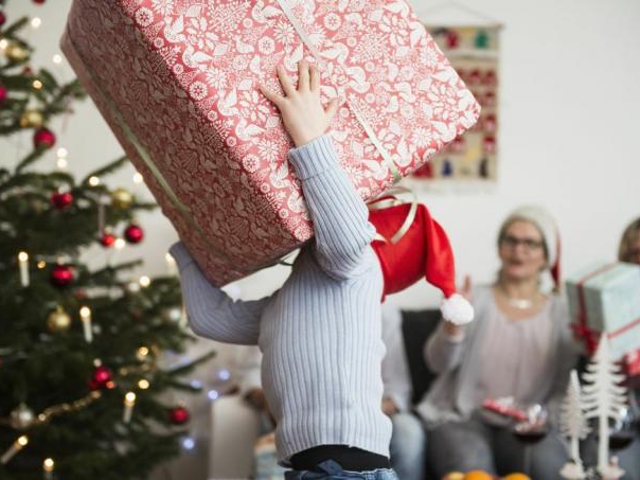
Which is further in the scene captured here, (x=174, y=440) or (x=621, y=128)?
(x=621, y=128)

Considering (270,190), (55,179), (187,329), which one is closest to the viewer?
(270,190)

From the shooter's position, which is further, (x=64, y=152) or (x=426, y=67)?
(x=64, y=152)

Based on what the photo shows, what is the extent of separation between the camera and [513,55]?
3602mm

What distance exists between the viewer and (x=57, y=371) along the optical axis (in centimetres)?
251

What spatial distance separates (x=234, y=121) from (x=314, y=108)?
11cm

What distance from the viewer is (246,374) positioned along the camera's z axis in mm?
3167

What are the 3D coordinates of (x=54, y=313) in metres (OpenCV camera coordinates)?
(-0.79, 0.22, 2.55)

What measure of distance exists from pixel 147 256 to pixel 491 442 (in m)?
1.61

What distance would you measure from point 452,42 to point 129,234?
165 cm

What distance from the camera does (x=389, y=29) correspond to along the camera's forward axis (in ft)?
4.20

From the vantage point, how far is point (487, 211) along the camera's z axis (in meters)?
3.62

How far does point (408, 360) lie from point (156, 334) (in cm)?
102

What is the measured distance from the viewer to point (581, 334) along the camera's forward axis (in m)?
2.78

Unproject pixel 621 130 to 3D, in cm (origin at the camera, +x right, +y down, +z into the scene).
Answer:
(129, -47, 365)

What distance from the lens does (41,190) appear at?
2707mm

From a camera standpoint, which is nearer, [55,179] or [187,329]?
[55,179]

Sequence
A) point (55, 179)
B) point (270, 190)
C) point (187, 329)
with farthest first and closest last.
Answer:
point (187, 329) > point (55, 179) > point (270, 190)

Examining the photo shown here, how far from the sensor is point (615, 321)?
261cm

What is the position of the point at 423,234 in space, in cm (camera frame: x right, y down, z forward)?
(17, -1, 142)

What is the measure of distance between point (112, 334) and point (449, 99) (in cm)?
182

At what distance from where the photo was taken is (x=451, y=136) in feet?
4.25

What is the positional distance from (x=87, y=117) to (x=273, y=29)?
2.53m
